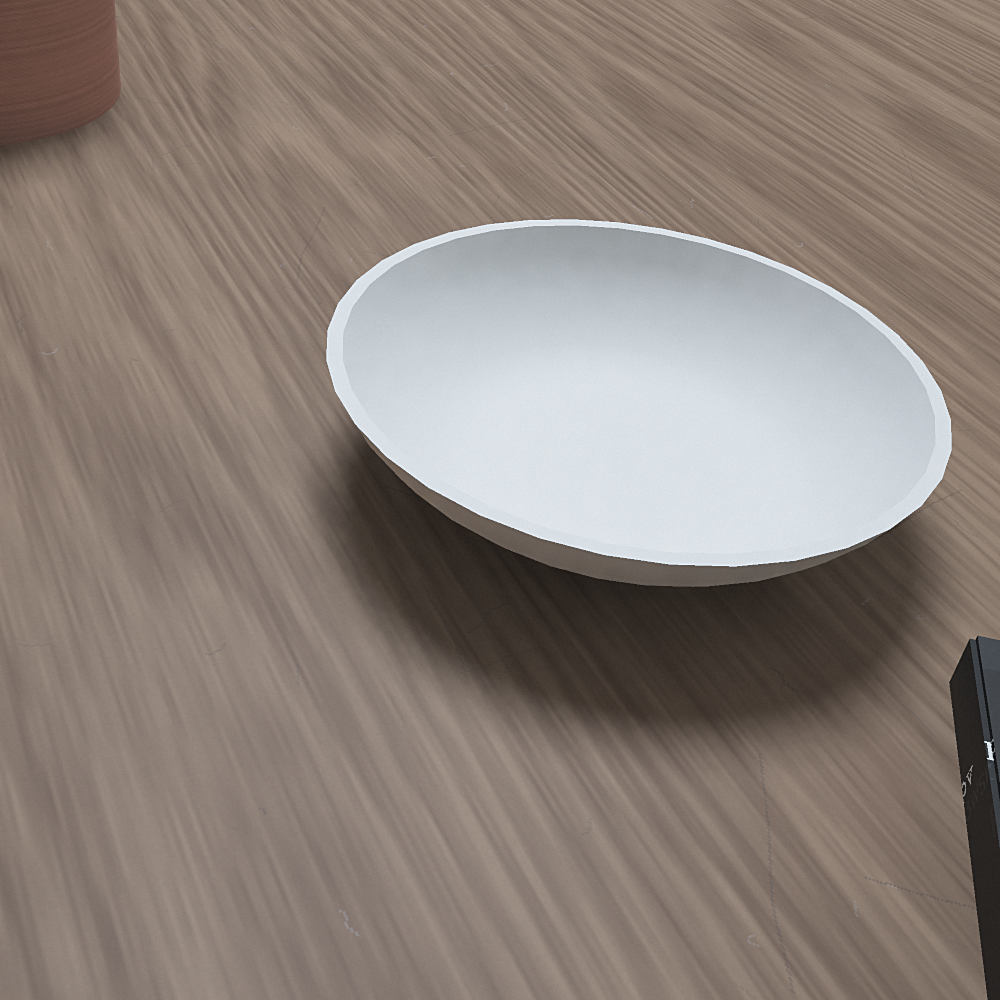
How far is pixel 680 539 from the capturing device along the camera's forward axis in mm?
242

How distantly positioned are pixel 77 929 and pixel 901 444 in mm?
169

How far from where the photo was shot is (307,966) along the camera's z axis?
16.9 cm

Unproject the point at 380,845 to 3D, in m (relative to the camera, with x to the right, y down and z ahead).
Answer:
(-0.017, 0.050, 0.185)

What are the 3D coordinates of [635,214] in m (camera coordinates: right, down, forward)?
(0.038, -0.081, 0.362)

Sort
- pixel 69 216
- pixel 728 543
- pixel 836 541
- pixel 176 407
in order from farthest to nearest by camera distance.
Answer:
pixel 69 216 → pixel 176 407 → pixel 728 543 → pixel 836 541

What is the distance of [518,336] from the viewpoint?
0.286m

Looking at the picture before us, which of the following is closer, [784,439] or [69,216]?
[784,439]

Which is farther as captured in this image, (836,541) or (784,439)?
(784,439)

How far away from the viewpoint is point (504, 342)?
0.930 feet

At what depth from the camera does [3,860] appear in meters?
0.176

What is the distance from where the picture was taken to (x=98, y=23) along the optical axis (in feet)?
1.183

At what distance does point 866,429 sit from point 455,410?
0.084m

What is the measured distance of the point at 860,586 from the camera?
24.3 cm

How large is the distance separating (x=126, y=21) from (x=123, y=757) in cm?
32.6

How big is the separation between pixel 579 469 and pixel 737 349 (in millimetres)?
56

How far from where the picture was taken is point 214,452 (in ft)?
0.833

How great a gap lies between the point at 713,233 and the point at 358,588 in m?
0.180

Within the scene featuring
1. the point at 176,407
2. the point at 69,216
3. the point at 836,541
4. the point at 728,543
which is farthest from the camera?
the point at 69,216

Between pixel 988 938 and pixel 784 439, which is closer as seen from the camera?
pixel 988 938

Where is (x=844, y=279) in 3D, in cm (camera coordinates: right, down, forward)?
(9.3, -5.9, 34.5)

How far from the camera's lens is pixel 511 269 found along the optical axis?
288 millimetres

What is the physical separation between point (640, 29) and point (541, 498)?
1.014 ft
